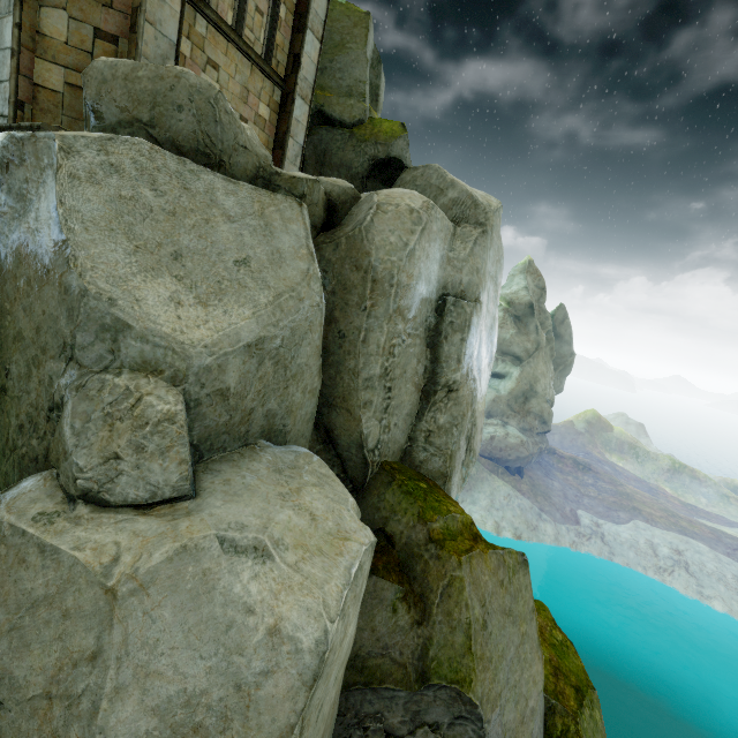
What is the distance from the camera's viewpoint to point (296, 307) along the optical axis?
6172mm

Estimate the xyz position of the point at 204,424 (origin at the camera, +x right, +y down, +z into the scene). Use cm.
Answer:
(-226, 77, 509)

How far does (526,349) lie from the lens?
53531 millimetres

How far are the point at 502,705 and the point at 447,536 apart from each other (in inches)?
127

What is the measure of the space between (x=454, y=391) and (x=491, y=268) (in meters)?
4.96

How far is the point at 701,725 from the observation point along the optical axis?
27484mm

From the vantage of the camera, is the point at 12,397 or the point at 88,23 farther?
the point at 88,23

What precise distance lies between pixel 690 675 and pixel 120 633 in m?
44.0

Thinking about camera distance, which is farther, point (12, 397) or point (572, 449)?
point (572, 449)

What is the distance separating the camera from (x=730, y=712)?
89.6 feet

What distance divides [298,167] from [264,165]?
4.32 metres

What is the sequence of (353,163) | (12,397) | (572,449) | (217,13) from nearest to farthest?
(12,397) → (217,13) → (353,163) → (572,449)

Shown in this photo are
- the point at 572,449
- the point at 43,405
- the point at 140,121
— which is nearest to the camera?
the point at 43,405

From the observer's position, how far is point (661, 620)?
3434cm

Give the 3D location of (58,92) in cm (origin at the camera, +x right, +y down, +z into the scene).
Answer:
(-572, -508, 679)

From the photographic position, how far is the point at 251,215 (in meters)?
6.15

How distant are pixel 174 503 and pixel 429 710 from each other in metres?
6.27

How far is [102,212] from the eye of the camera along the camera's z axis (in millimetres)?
4715

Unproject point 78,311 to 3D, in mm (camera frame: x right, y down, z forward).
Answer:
(-3392, -668, 4316)

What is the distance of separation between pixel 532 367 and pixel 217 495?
5476 cm

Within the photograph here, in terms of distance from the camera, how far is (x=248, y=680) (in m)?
3.50

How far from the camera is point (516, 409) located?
51125 millimetres

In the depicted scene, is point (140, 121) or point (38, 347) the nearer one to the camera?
point (38, 347)
